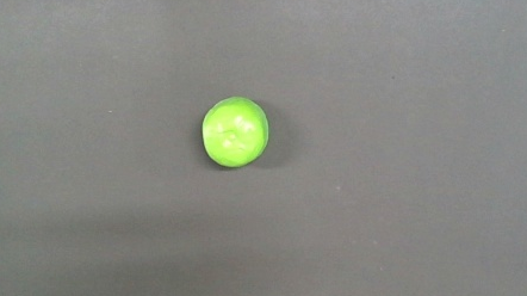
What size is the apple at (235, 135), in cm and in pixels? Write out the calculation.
Real size ≈ 7.8 cm
Opposite edges: (235, 97), (235, 167)
Apparent size = 167 - 97 = 70 px
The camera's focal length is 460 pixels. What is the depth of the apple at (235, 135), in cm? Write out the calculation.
Distance from the camera = focal length * real size / apparent size = 460 * 7.8 / 70 = 51.3 cm
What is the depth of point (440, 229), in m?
0.589
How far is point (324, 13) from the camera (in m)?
0.526
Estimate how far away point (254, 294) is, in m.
0.615
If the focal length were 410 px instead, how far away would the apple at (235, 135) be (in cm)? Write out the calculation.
Distance from the camera = focal length * real size / apparent size = 410 * 7.8 / 70 = 45.7 cm
